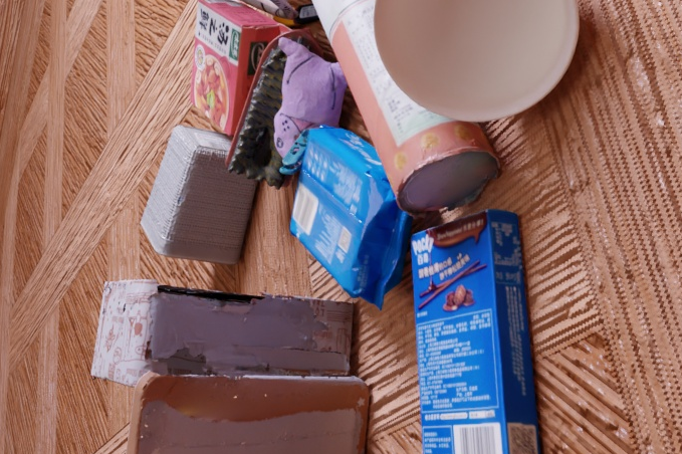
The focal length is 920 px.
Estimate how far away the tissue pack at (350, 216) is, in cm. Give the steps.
Opposite edges: (350, 131), (350, 296)
True size ≈ 12.3 cm
Apparent size = 296 − 131 = 165 px
Distance from the camera = focal length × true size / apparent size = 920 × 12.3 / 165 = 68.6 cm
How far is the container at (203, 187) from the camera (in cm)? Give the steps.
Opposite edges: (215, 132), (184, 258)
True size ≈ 13.3 cm
Apparent size = √((215 − 184)² + (258 − 132)²) = 130 px
Distance from the camera = focal length × true size / apparent size = 920 × 13.3 / 130 = 94.1 cm
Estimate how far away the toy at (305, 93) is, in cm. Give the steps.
Opposite edges: (297, 41), (291, 164)
True size ≈ 10.3 cm
Apparent size = √((297 − 291)² + (164 − 41)²) = 123 px
Distance from the camera = focal length × true size / apparent size = 920 × 10.3 / 123 = 77.0 cm
